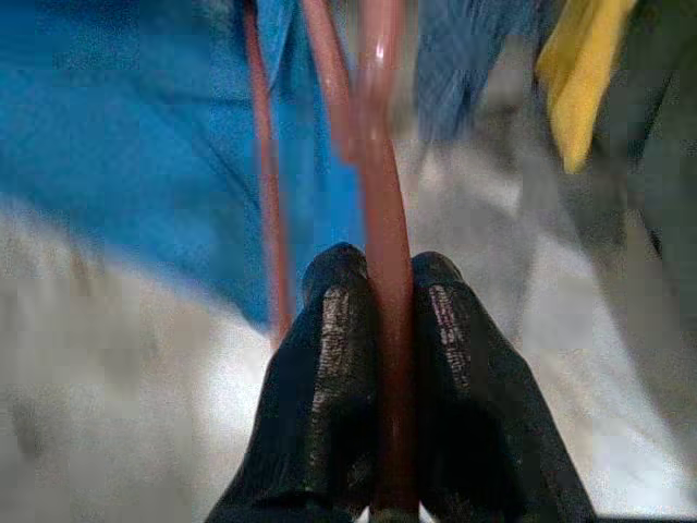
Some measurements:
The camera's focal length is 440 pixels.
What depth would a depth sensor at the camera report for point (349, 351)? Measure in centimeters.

The z-distance from the camera to point (349, 351) is 6.3 cm.

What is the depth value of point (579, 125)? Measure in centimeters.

The z-distance from the camera to point (579, 125) is 69.4 cm.

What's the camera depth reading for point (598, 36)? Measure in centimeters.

Point (598, 36) has a depth from the camera of 57.0 cm.

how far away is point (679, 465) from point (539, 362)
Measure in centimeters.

Point (539, 362) and point (679, 465) sit about 24.7 cm from each other.

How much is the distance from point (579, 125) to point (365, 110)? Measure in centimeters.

Between point (579, 125) and point (365, 110), the distance is 72.9 cm.

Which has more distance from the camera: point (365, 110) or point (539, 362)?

Of the two, point (539, 362) and point (365, 110), the farther is point (539, 362).

